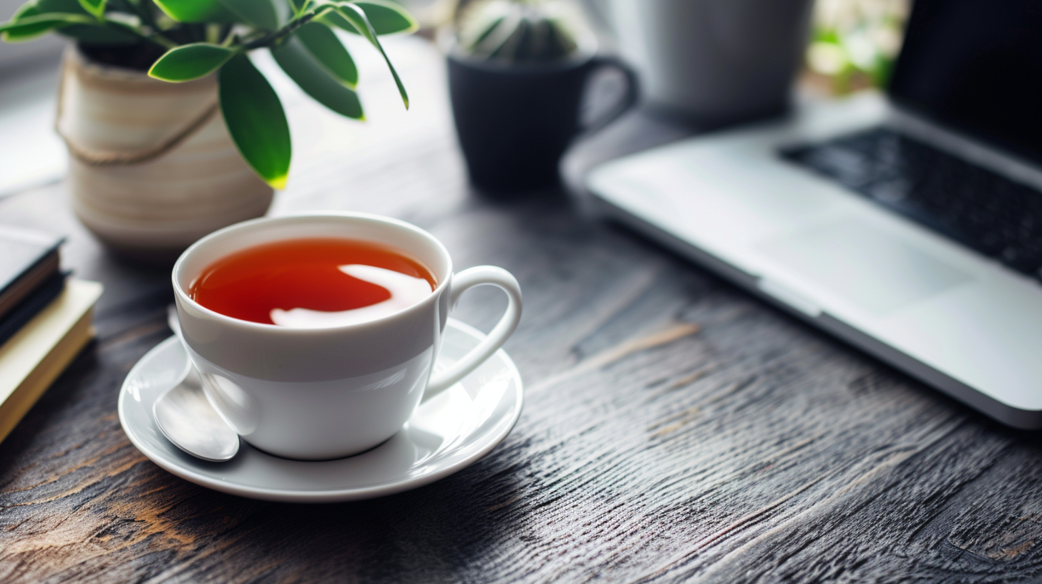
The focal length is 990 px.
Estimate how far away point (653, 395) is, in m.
0.44
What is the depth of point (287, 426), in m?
0.36
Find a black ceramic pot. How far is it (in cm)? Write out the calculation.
Location: (523, 118)
Edge pixels: (461, 143), (633, 74)
Span in pixels = sqrt((633 - 461)^2 + (143 - 74)^2) = 185 px
Real span ≈ 11.1 cm
Depth = focal length * real span / span in pixels = 990 * 11.1 / 185 = 59.4 cm
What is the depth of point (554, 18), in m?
0.59
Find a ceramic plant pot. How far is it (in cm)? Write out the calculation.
Location: (150, 161)
Edge pixels: (63, 75), (223, 225)
Span in pixels = sqrt((223 - 63)^2 + (225 - 75)^2) = 219 px
Real span ≈ 10.5 cm
Depth = focal length * real span / span in pixels = 990 * 10.5 / 219 = 47.5 cm
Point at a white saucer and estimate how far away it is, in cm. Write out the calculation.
Location: (347, 478)
Edge pixels: (134, 444), (516, 421)
Span in pixels = sqrt((516 - 134)^2 + (444 - 421)^2) = 383 px
Real span ≈ 14.5 cm
Depth = focal length * real span / span in pixels = 990 * 14.5 / 383 = 37.5 cm
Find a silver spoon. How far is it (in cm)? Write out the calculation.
Location: (192, 414)
Edge pixels: (167, 312), (210, 460)
Span in pixels = sqrt((210 - 167)^2 + (460 - 312)^2) = 154 px
Real span ≈ 5.9 cm
Depth = focal length * real span / span in pixels = 990 * 5.9 / 154 = 37.9 cm
